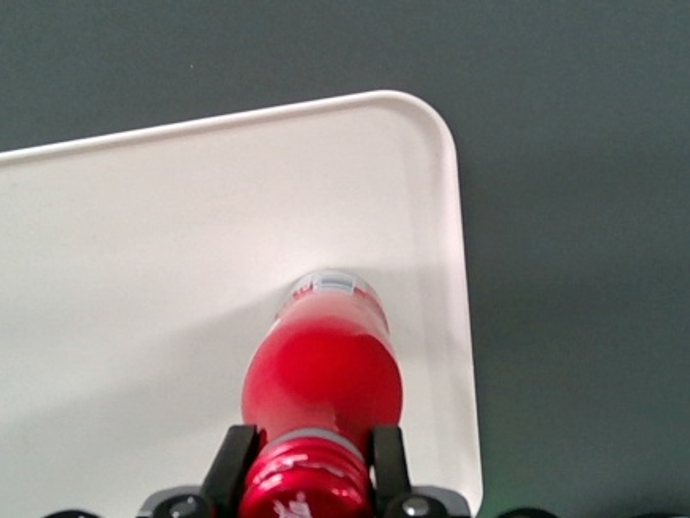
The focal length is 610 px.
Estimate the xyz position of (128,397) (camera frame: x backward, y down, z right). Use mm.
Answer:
(-307, 70, -109)

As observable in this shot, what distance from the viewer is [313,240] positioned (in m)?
0.298

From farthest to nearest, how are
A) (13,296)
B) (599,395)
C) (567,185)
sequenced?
(599,395) > (567,185) > (13,296)

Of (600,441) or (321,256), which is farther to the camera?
(600,441)

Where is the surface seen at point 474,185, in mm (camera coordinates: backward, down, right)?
(-303, -37, 64)

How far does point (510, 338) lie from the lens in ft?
1.103

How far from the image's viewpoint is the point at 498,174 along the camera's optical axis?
0.303 meters

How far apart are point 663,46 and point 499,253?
130 mm

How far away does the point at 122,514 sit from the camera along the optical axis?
1.080ft

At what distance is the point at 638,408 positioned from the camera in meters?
0.371

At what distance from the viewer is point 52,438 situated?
1.009ft

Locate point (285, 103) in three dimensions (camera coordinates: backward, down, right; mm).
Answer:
(-274, -70, -27)

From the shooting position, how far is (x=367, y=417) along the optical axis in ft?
0.509

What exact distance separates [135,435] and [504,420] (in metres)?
0.205

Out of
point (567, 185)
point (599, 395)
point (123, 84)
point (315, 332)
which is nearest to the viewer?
point (315, 332)

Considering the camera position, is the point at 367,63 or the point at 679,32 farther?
the point at 679,32

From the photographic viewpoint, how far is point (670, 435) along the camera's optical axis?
383 mm

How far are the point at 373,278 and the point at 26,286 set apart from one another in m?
0.165

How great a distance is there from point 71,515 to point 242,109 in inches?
7.78

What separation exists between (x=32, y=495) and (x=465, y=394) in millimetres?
235

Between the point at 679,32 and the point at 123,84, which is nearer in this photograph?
the point at 123,84

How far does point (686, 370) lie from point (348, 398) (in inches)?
11.69

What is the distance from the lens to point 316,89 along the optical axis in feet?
0.898
